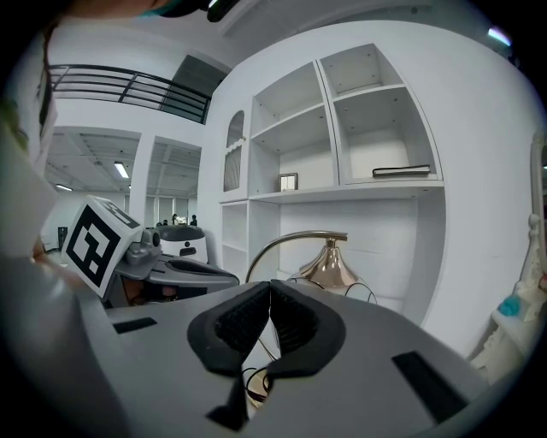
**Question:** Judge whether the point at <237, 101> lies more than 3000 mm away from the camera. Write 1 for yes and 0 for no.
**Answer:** 0

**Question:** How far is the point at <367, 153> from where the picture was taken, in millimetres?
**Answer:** It's about 463 mm away.

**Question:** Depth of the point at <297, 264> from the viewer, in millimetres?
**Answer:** Roughly 707 mm from the viewpoint.

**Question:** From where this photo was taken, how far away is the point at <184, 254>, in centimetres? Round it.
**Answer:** That's 105 cm.

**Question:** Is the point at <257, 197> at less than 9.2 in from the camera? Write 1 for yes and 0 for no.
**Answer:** 0

